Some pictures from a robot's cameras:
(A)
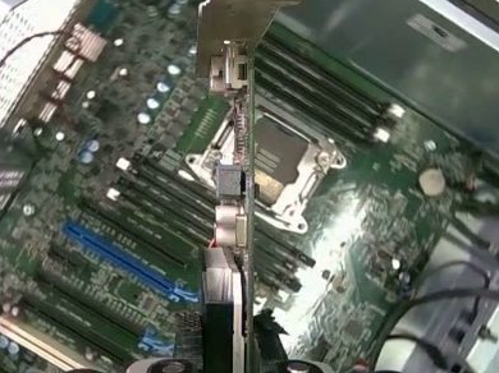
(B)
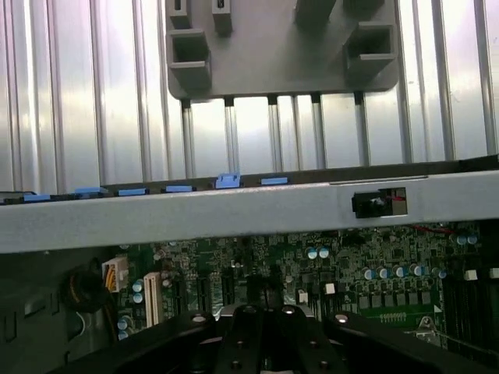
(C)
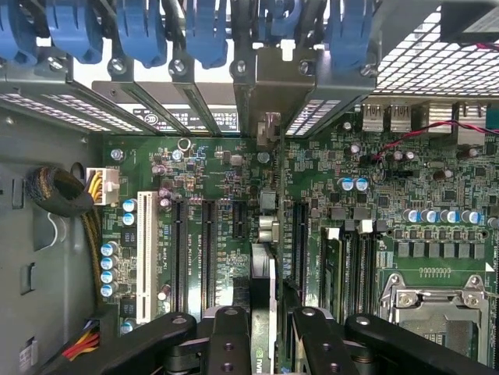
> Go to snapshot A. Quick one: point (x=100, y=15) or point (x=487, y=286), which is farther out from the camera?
point (x=487, y=286)
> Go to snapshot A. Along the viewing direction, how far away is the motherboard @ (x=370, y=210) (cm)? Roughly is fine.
38 cm
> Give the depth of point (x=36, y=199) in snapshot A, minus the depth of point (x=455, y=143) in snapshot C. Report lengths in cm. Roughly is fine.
17 cm
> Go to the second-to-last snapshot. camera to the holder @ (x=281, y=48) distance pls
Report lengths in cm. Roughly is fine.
28 cm
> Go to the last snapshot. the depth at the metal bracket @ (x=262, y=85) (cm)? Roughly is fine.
10 cm
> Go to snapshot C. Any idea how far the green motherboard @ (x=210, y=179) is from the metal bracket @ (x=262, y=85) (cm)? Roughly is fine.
12 cm
